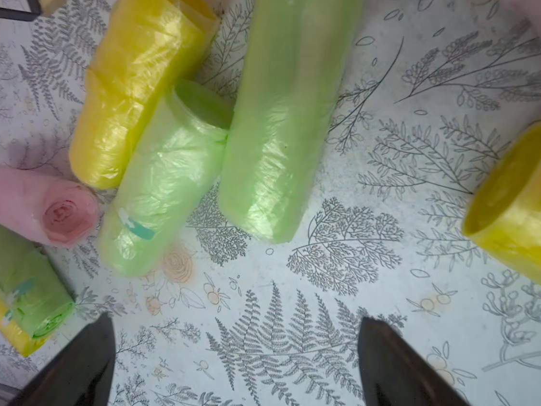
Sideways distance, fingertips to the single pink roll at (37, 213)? Probably 159mm to the left.
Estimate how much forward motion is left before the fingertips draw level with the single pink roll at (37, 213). Estimated 151mm.
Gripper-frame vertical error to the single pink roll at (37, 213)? It's 65mm down.
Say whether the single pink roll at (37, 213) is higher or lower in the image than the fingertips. The single pink roll at (37, 213) is higher in the image.
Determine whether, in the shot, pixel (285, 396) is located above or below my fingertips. In the shot, pixel (285, 396) is below the fingertips.
